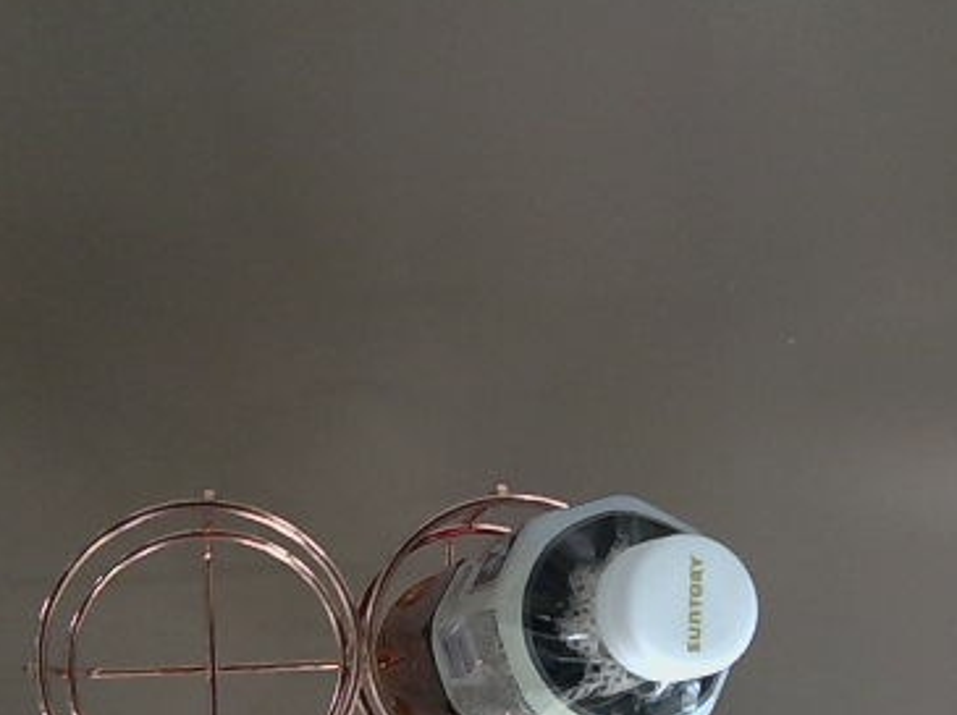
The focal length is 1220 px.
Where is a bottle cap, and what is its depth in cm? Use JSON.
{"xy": [677, 595], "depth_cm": 27.5}
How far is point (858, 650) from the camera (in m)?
0.545
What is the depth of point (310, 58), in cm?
51.7
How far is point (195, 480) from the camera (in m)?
0.503
